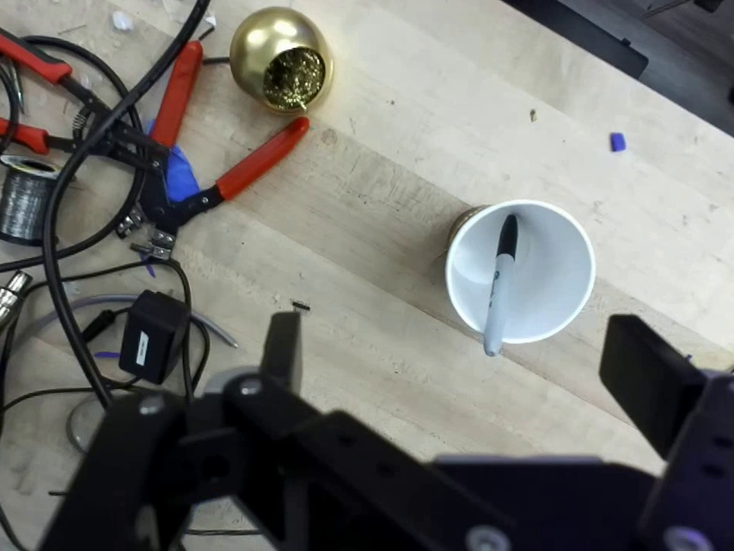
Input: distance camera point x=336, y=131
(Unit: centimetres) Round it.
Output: 43 centimetres.
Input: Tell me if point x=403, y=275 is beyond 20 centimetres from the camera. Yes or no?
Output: Yes.
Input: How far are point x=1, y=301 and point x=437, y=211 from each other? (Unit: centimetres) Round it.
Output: 33 centimetres.
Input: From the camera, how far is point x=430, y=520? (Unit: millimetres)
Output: 73 millimetres.
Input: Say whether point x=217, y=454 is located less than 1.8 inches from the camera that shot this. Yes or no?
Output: No.
